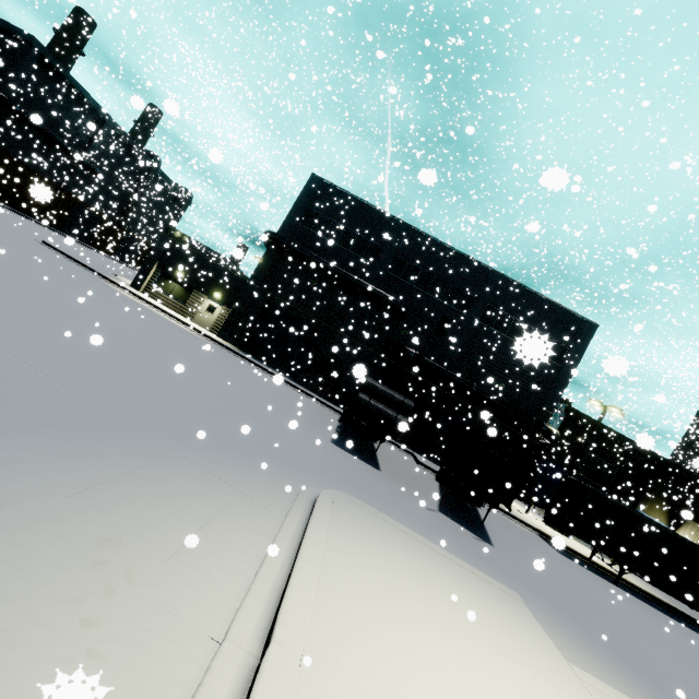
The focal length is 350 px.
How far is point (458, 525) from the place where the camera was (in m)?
12.7

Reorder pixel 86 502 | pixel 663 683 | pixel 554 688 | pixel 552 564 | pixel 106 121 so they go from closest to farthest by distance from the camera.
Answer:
pixel 86 502 < pixel 554 688 < pixel 663 683 < pixel 552 564 < pixel 106 121

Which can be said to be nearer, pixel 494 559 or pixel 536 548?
pixel 494 559

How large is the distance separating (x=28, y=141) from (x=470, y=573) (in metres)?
55.5

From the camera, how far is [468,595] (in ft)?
22.2

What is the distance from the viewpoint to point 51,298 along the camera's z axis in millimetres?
12297

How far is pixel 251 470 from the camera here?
7617mm

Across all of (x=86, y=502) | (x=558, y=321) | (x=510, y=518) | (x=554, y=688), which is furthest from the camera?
(x=558, y=321)

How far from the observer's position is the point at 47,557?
3258mm

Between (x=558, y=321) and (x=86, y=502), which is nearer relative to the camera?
(x=86, y=502)

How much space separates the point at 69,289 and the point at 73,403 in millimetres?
12207

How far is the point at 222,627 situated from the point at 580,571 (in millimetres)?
20075

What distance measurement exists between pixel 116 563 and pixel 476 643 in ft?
17.0

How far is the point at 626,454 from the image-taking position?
35.6 meters

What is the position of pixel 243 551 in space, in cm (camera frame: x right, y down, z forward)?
(-149, 281, 488)

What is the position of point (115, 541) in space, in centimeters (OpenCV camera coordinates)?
(-258, 211, 384)

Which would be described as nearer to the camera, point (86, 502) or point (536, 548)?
point (86, 502)

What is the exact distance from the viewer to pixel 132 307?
793 inches

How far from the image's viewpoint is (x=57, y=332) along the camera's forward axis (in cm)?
927

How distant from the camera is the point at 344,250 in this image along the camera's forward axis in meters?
27.4

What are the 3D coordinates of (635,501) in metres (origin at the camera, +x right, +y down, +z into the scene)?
(28.65, 15.29, 35.06)

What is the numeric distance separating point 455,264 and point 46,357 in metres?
25.5

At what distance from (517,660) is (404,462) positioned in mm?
14389
